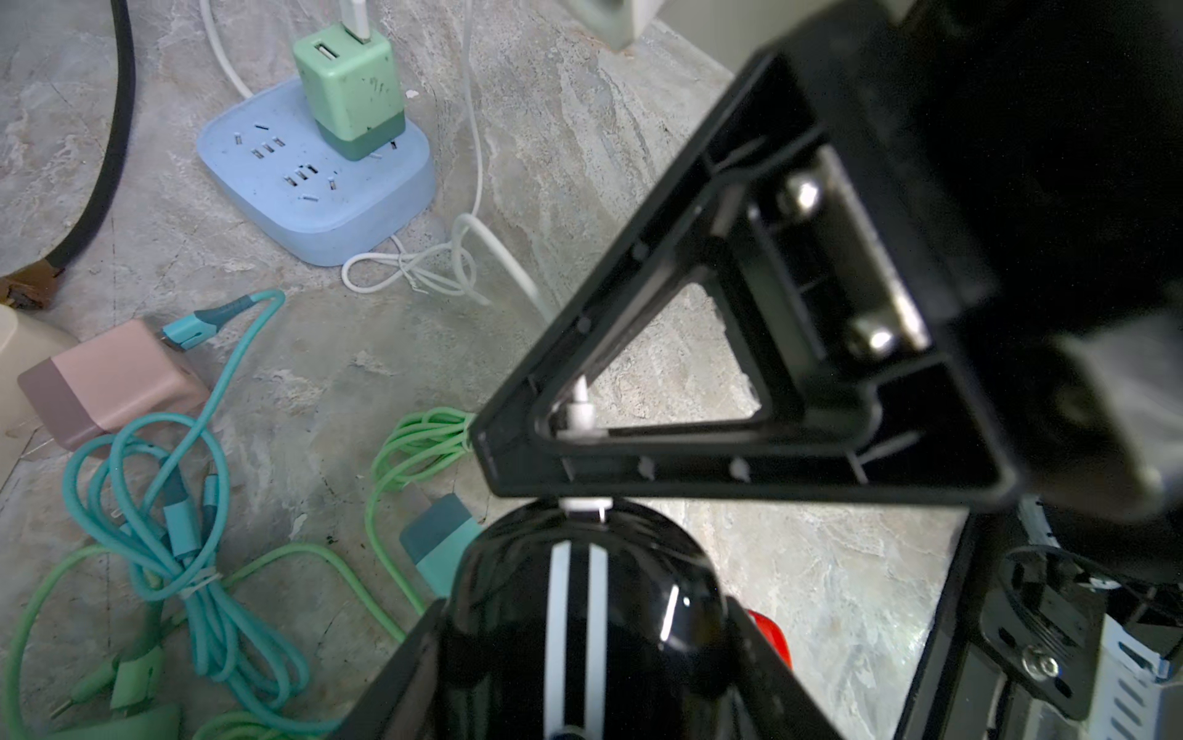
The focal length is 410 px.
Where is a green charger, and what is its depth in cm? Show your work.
Position in the image: (349, 96)
Edge pixels: (310, 106), (397, 71)
Span in the image = sqrt((397 - 310)**2 + (106 - 71)**2) = 94 px
Actual span ~ 4.7 cm
Depth = focal length * actual span / span in the image = 410 * 4.7 / 94 = 20.5 cm
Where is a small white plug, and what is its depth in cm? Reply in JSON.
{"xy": [581, 412], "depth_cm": 8.2}
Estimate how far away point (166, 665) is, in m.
0.167
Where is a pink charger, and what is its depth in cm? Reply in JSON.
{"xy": [116, 378], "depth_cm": 17.7}
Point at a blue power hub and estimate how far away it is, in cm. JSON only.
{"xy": [307, 192], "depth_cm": 21.9}
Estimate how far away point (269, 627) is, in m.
0.172
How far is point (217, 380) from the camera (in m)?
0.207
